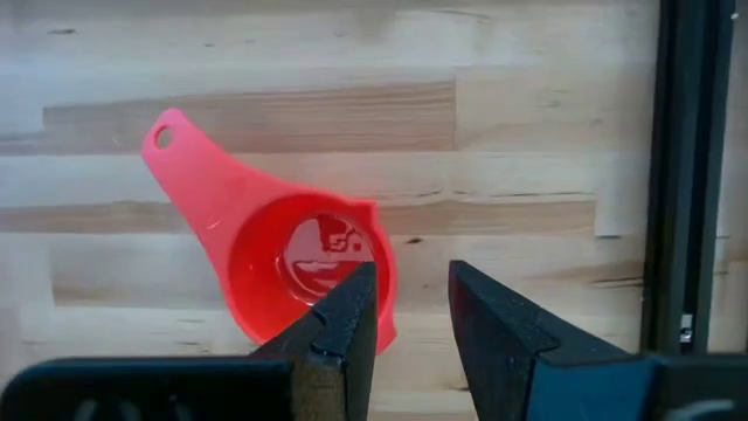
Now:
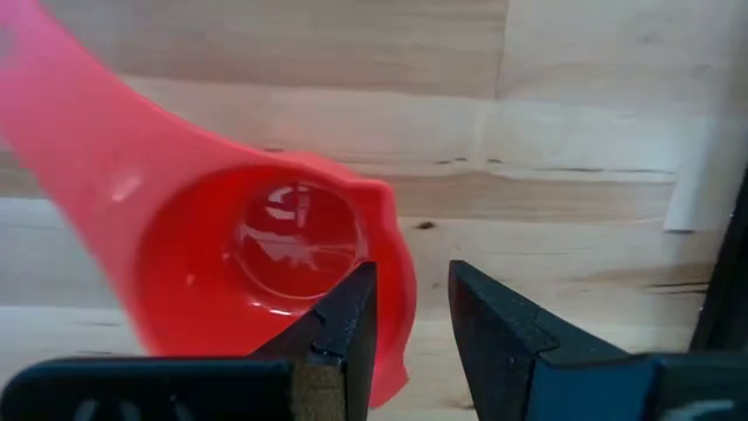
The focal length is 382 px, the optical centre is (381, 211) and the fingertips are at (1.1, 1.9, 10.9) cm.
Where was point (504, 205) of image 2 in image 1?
[470, 223]
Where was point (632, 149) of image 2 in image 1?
[558, 178]
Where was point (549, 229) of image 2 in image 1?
[507, 240]
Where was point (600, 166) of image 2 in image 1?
[537, 191]
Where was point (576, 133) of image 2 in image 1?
[516, 170]
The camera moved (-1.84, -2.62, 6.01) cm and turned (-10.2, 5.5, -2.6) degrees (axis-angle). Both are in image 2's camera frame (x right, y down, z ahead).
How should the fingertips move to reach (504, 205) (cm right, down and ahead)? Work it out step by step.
In image 1: (470, 223)
Lens distortion: small
Corrected for the turn = (470, 223) rotated by (10.2, -5.5, 2.6) degrees = (434, 158)
Disparity in x = 434 - 504 = -70 px
Pixels from centre = 434 - 381 = 53 px
Depth = (focal length * move right - pixels from centre * move ahead) / disparity = (382 * (-1.84) - 53 * 6.01) / (-70) = (-702.88 - 318.53) / (-70) = -1021.41 / (-70) = 14.6 cm
Right of the camera = (x - centre x) * depth / focal length = (504 - 381) * 14.6 / 382 = 4.7 cm
Down from the camera = (y - centre y) * depth / focal length = (205 - 211) * 14.6 / 382 = -0.2 cm
From the fingertips = (right, down, depth) - fingertips = (4.7, -0.2, 14.6) - (1.1, 1.9, 10.9) = (3.6, -2.1, 3.7) cm
Between the fingers? no
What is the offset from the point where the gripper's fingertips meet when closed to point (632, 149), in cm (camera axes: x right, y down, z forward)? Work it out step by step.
In image 1: (558, 178)
Lens distortion: small
Corrected for the turn = (558, 178) rotated by (10.2, -5.5, 2.6) degrees = (522, 118)
Disparity in x = 522 - 632 = -110 px
Pixels from centre = 522 - 381 = 141 px
Depth = (focal length * move right - pixels from centre * move ahead) / disparity = (382 * (-1.84) - 141 * 6.01) / (-110) = (-702.88 - 847.41) / (-110) = -1550.29 / (-110) = 14.1 cm
Right of the camera = (x - centre x) * depth / focal length = (632 - 381) * 14.1 / 382 = 9.3 cm
Down from the camera = (y - centre y) * depth / focal length = (149 - 211) * 14.1 / 382 = -2.3 cm
From the fingertips = (right, down, depth) - fingertips = (9.3, -2.3, 14.1) - (1.1, 1.9, 10.9) = (8.2, -4.2, 3.2) cm
Between the fingers? no
